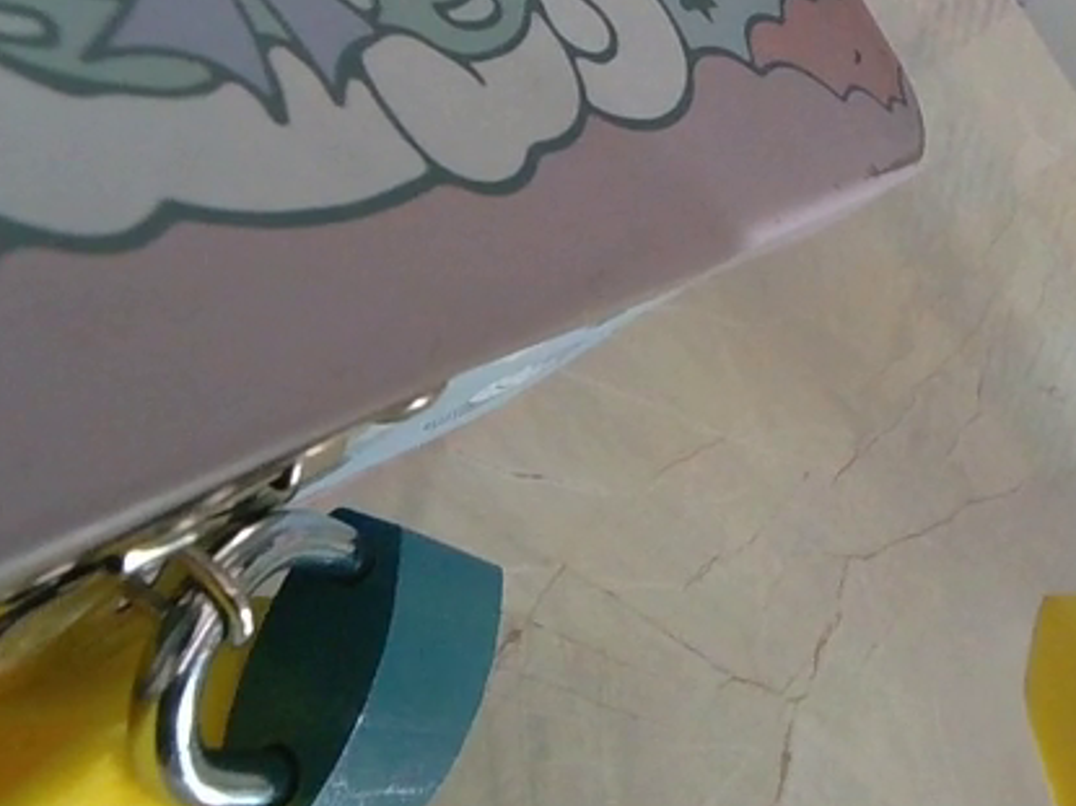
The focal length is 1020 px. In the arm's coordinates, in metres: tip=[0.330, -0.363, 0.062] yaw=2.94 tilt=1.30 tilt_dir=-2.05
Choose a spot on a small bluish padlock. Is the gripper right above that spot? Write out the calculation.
Small bluish padlock: pixel (361, 690)
Spot straight below the gripper: (400, 759)
Offset right in the image ≈ -0.023 m
Offset up in the image ≈ -0.006 m (measured in the arm's xy plane; from this camera angle, the point appears above the landing spot)
Image right, in the arm's axes = (cos(yaw), sin(yaw)) = (cos(2.94), sin(2.94)) = (-0.980, 0.200)
Image up, in the arm's axes = (-sin(yaw), cos(yaw)) = (-0.200, -0.980)
Move = offset right · image right + offset up · image up = -0.023 · (-0.980, 0.200) + (-0.006) · (-0.200, -0.980) = (0.024, 0.001) m
Target = tip + move = (0.330, -0.363) + (0.024, 0.001) = (0.354, -0.362) m
Distance to move = √(0.024² + 0.001²) = 0.024 m
Lined up (within 0.02 m)? 0.024 ≥ 0.02, so no
